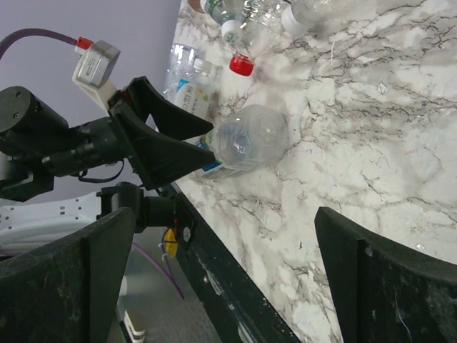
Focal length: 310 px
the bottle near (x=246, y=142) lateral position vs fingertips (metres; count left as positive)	-0.020
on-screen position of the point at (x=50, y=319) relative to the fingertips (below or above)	below
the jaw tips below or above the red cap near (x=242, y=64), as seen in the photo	below
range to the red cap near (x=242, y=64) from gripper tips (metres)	0.309
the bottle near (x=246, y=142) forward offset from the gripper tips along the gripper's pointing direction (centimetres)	18.5
